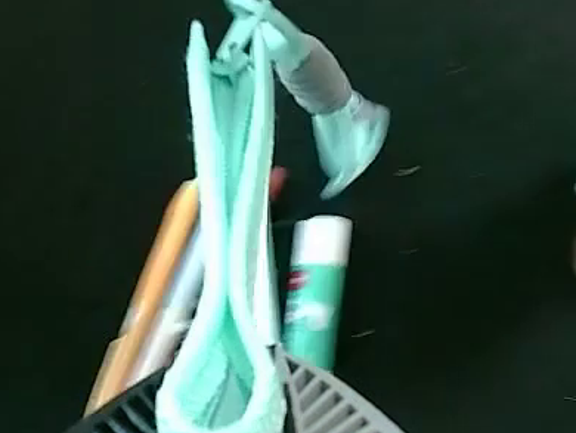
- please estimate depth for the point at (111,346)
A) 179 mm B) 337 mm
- B) 337 mm
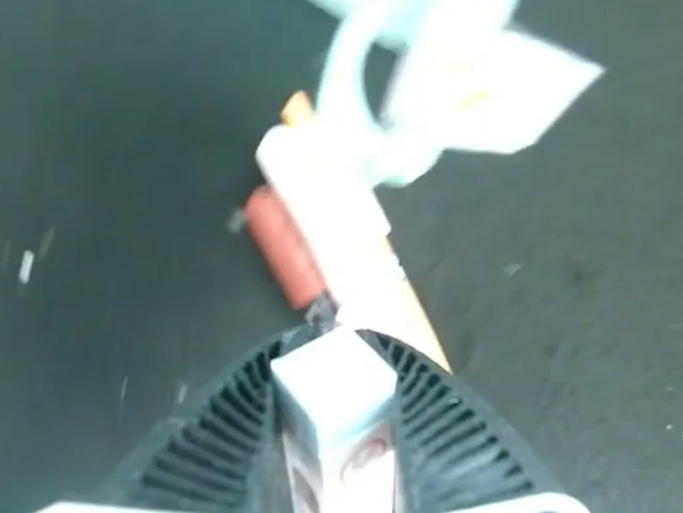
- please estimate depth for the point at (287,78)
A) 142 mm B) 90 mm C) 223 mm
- C) 223 mm
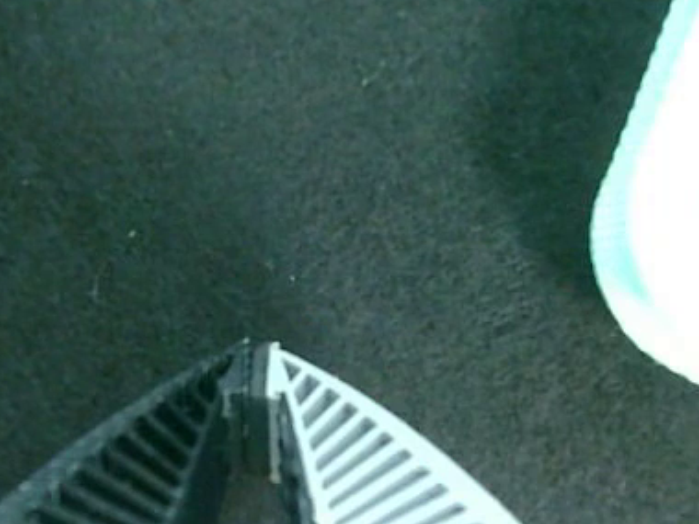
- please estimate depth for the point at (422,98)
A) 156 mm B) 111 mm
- A) 156 mm
